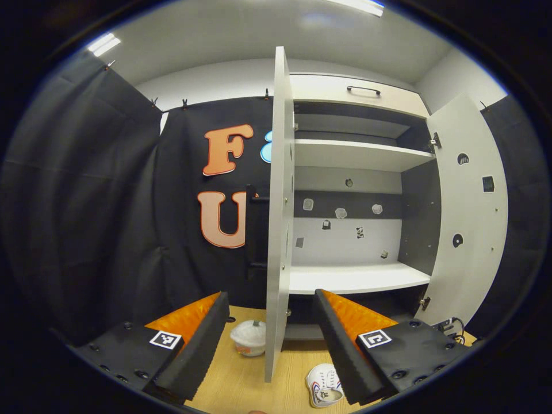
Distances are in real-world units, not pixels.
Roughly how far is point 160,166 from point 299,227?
87.2cm

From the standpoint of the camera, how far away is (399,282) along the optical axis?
16.27 inches

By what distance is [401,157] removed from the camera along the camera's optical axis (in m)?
0.493

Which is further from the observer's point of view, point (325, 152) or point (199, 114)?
point (199, 114)

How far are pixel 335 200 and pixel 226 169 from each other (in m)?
0.551

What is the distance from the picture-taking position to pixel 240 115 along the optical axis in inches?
37.08

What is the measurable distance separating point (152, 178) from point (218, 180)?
1.335ft

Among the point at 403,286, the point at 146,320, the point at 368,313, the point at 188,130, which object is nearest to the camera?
the point at 368,313

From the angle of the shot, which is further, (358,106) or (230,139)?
(230,139)

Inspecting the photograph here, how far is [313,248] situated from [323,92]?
0.658 metres

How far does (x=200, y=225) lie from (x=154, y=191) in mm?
348

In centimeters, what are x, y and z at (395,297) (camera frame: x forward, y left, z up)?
(59.2, -53.5, -45.0)

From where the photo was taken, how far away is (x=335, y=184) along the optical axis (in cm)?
68.5

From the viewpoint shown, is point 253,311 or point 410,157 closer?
point 410,157

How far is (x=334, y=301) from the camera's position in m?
0.117

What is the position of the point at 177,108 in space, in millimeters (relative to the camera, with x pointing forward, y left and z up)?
(1029, 711, 823)

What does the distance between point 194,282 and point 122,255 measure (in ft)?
1.381

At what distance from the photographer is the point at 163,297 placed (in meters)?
0.717

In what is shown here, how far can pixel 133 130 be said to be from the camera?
2.299 ft

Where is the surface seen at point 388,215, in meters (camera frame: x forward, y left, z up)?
(0.655, -0.462, -0.037)

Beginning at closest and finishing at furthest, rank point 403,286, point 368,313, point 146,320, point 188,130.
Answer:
1. point 368,313
2. point 403,286
3. point 146,320
4. point 188,130

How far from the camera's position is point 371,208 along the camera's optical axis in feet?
2.184

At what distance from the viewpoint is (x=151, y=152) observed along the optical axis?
2.874 ft
